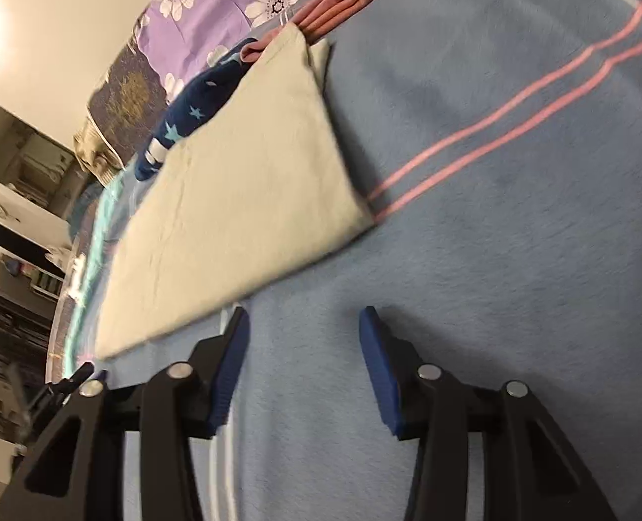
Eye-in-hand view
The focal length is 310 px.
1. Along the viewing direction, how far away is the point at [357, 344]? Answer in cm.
Roughly 12.4 centimeters.
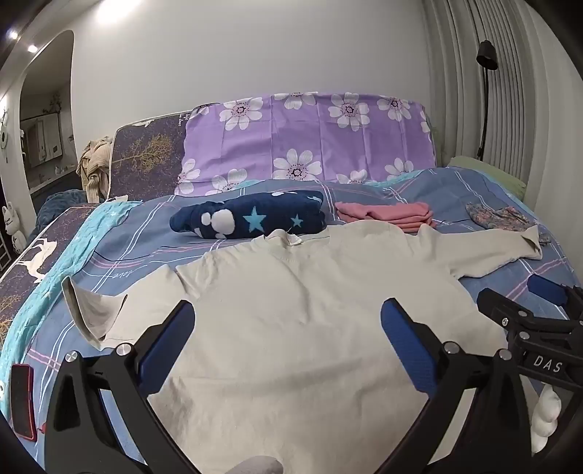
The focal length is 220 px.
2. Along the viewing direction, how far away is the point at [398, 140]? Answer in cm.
Roughly 107.9 centimeters.
